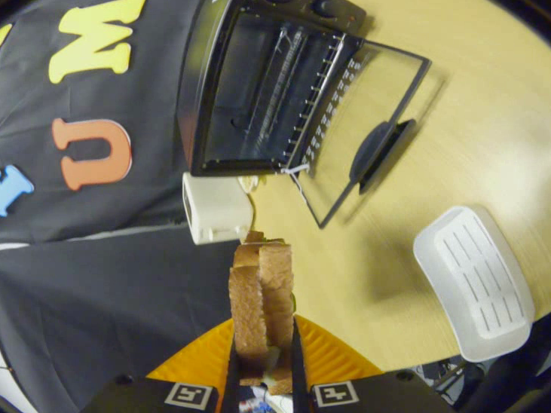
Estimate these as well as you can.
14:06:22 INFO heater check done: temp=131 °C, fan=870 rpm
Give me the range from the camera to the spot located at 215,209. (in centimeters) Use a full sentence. In camera coordinates, the spot located at 215,209 has a depth of 53.6 centimetres.
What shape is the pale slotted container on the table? It is a rectangle with rounded corners.
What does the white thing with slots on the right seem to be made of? White plastic
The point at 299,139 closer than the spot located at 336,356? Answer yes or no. No.
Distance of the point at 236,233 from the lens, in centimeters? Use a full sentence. The point at 236,233 appears at a camera distance of 60.0 centimetres.
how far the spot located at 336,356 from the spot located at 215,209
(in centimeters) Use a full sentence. From the spot located at 336,356 to the spot located at 215,209 it is 48.4 centimetres.
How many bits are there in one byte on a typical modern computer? Eight bits
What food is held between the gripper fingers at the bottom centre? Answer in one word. Bread
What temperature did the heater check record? The heater check recorded a temperature of 131 °C.
